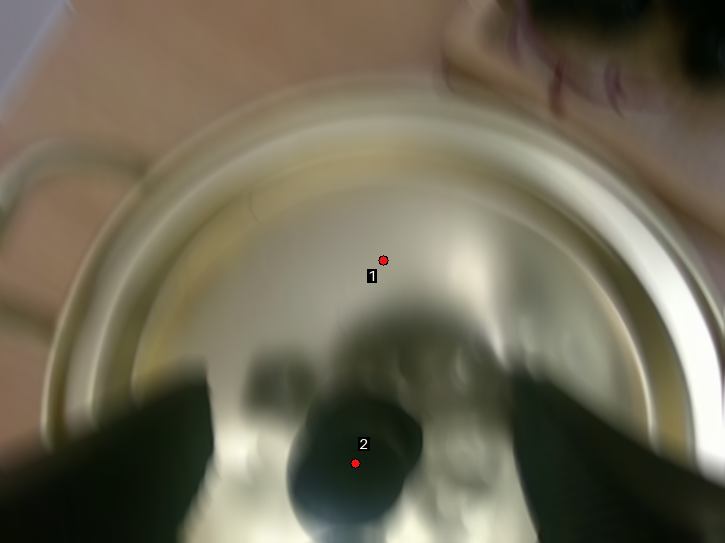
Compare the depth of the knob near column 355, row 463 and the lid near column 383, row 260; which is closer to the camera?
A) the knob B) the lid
A
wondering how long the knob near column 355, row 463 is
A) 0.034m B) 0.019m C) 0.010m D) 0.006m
A
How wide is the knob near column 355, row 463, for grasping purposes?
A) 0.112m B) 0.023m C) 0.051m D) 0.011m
B
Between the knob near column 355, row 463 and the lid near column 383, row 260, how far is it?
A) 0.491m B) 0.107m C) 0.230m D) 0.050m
D
